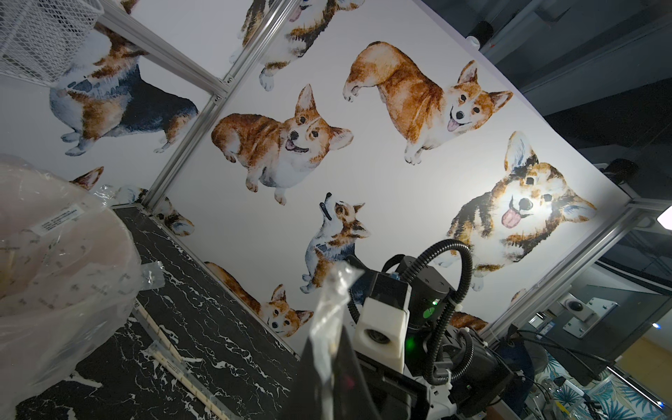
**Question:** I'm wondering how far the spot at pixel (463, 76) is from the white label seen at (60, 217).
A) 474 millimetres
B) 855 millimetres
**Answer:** B

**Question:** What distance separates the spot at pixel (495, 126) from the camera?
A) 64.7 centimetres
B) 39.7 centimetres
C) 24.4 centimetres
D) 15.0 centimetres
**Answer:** A

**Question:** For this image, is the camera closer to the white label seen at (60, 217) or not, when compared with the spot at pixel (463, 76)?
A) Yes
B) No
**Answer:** A

